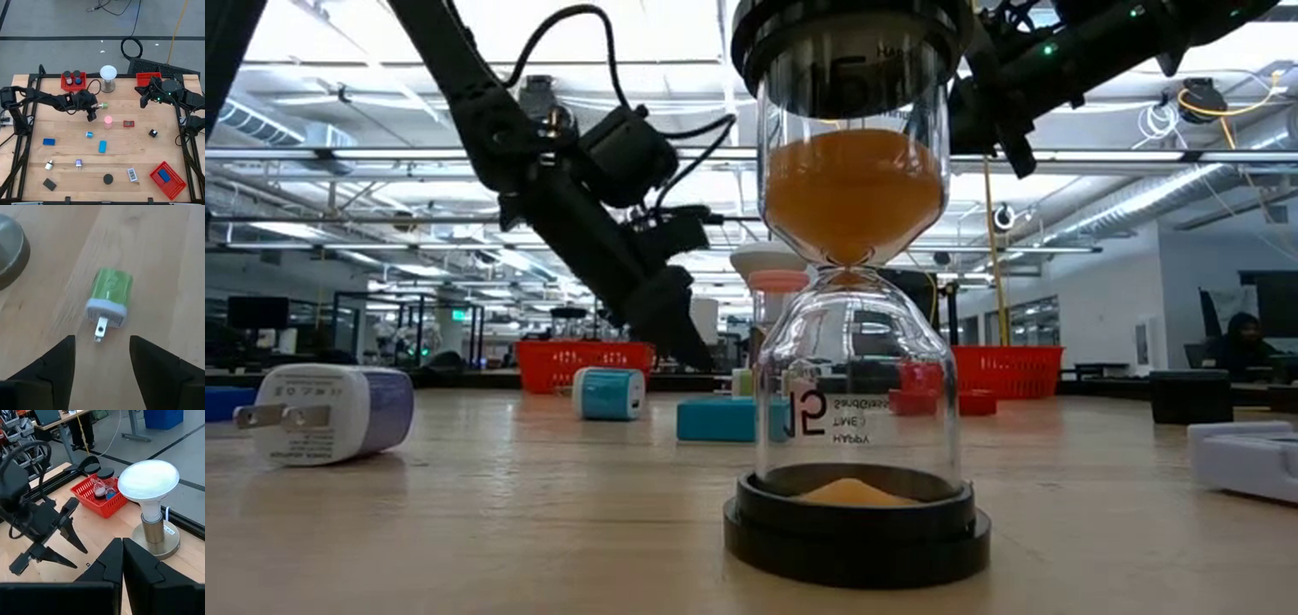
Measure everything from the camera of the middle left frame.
Input: Robot: what's my move to the plug adapter at column 110, row 299 in my own frame, on all axes, in millimeters? Just the number. Positive means left and up and forward.
Output: -6, 20, 22
